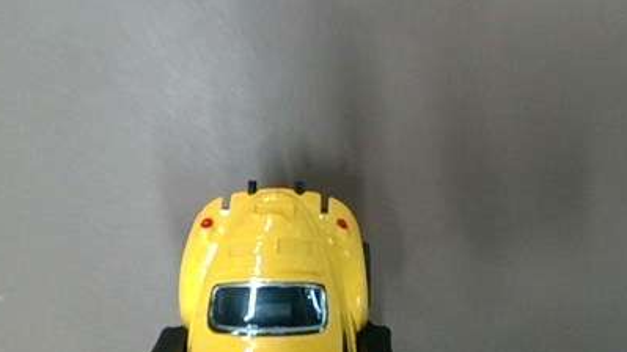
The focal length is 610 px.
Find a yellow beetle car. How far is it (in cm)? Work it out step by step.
Location: (272, 291)
Opposite edges: (189, 341), (354, 341)
Span in the image = 354 - 189 = 165 px
True span ≈ 3.7 cm
Depth = focal length × true span / span in the image = 610 × 3.7 / 165 = 13.7 cm
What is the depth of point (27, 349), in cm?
20.4
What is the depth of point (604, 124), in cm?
19.4
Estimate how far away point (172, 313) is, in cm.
20.2
